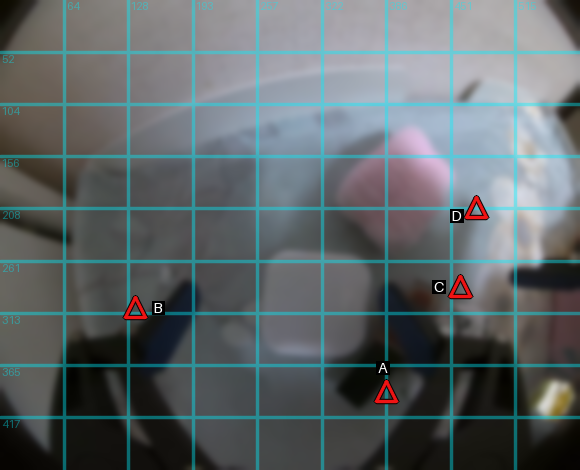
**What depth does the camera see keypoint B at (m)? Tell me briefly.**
Looks like 0.141 meters.

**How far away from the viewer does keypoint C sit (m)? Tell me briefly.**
Close to 0.139 meters.

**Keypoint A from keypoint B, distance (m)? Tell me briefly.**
Around 0.201 meters.

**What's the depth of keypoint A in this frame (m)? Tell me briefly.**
0.120 meters or so.

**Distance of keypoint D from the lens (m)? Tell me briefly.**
Roughly 0.141 meters from the viewpoint.

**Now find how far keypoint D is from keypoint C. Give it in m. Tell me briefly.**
Roughly 0.070 meters in a straight line.

